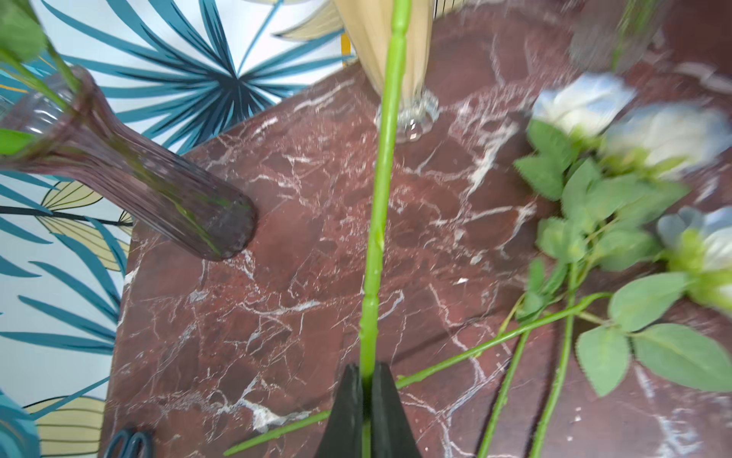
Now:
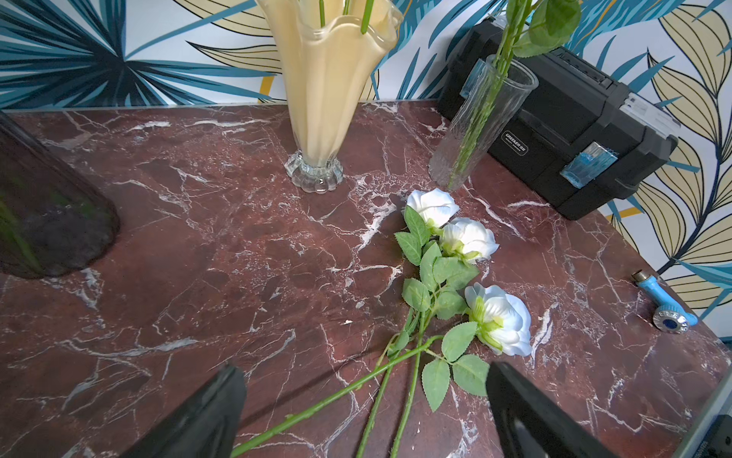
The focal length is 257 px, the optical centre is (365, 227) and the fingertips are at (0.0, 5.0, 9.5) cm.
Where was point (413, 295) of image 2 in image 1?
[555, 242]
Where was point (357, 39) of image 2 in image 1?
out of view
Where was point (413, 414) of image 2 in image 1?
[567, 397]
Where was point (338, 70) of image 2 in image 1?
out of view
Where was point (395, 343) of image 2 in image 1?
[524, 304]
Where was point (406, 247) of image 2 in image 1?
[536, 177]
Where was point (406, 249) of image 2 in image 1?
[536, 180]
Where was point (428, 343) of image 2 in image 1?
[583, 304]
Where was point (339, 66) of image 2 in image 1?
out of view
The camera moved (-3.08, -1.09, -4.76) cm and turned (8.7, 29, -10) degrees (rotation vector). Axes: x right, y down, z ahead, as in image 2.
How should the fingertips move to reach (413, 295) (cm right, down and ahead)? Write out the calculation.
Match in image 1: (555, 242)
Lens distortion: small
With the camera's turn undone = (555, 242) rotated by (-8.7, -29, 10) degrees = (394, 293)
Parallax in x = 394 − 413 = -19 px
Pixels from centre = 394 − 365 = 29 px
Depth = (focal length × move right − pixels from centre × move ahead) ÷ parallax = (257 × (-3.08) − 29 × (-4.76)) ÷ (-19) = (-791.56 − (-138.04)) ÷ (-19) = -653.52 ÷ (-19) = 34.4 cm
Right of the camera ≈ 6.5 cm
Down from the camera ≈ 8.5 cm
From the fingertips = (right, down, depth) − fingertips = (6.5, 8.5, 34.4) − (0.0, 5.0, 9.5) = (6.5, 3.5, 24.9) cm
If I closed now, would that point be between the fingertips? no
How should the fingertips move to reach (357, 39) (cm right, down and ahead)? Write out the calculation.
Match in image 1: out of view, so can't triangulate
Estimated depth ≈ 23.4 cm
Right of the camera ≈ -0.7 cm
Down from the camera ≈ -16.1 cm
From the fingertips = (right, down, depth) − fingertips = (-0.7, -16.1, 23.4) − (0.0, 5.0, 9.5) = (-0.7, -21.1, 13.9) cm
If I closed now, would that point be between the fingertips? no
